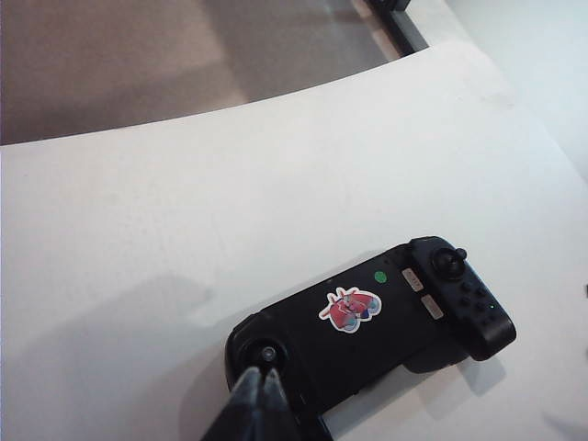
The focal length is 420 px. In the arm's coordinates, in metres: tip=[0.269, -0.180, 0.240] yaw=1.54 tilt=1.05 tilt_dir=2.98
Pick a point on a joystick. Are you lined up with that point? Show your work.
Joystick: at (268, 353)
Where the gripper would land if lowered straight down: (207, 439)
Gap right in the picture: about 0.030 m
Gap up in the picture: about 0.049 m
Picture right, in the arm's axes = (cos(yaw), sin(yaw)) = (cos(1.54), sin(1.54)) = (0.031, 1.000)
Picture up, in the arm's axes = (-sin(yaw), cos(yaw)) = (-1.000, 0.031)
Move = gap right * picture right + gap up * picture up = 0.030 * (0.031, 1.000) + 0.049 * (-1.000, 0.031) = (-0.048, 0.032) m
Goal = tip + move = (0.269, -0.180) + (-0.048, 0.032) = (0.221, -0.148) m
Distance to move = sqrt((-0.048)^2 + 0.032^2) = 0.058 m
Lined up (within 0.02 m)? 0.058 >= 0.02, so no
